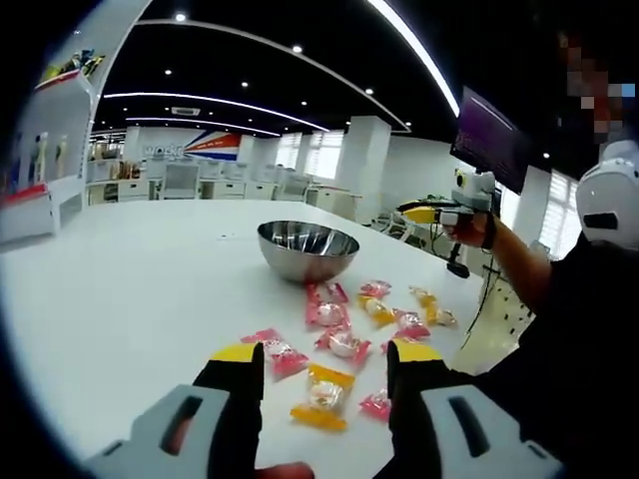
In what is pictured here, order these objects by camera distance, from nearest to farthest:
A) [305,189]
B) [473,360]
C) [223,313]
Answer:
[223,313] < [473,360] < [305,189]

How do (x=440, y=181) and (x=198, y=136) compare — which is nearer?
(x=440, y=181)

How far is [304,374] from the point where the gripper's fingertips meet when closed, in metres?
0.128

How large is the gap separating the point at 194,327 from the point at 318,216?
89.6cm

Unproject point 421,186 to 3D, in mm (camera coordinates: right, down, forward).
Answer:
(2268, -1353, 4514)

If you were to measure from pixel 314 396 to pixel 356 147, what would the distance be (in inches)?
184.27

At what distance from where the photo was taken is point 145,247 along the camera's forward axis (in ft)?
1.196

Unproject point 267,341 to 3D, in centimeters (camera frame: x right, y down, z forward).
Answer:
(-6.9, 11.6, 22.1)

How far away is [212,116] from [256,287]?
23.728 feet

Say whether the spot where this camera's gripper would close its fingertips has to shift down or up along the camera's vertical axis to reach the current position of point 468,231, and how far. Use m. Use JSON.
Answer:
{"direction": "up", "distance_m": 0.073}

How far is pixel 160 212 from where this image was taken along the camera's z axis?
635 millimetres

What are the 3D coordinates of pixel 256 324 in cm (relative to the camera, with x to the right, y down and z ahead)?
(-9.7, 11.3, 26.5)

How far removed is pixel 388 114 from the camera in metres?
3.645

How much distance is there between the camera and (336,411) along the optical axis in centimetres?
15.2

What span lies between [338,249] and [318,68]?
3579 mm

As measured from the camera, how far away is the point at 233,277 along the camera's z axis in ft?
1.192

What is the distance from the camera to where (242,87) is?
339.1 centimetres

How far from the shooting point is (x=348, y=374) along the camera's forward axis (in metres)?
0.213

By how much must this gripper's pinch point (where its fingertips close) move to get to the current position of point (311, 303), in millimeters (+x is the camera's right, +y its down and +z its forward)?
(-22, 45, 198)

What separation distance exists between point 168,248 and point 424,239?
2.872 m

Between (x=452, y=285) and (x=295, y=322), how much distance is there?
481 millimetres

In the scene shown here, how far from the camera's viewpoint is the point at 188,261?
373 mm

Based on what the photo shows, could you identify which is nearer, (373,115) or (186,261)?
(186,261)

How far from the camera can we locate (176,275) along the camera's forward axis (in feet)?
1.028

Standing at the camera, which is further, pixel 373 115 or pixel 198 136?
pixel 198 136

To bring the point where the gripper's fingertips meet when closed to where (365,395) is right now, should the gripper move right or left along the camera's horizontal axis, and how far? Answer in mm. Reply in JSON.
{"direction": "right", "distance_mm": 46}

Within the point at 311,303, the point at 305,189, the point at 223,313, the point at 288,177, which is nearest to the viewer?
the point at 223,313
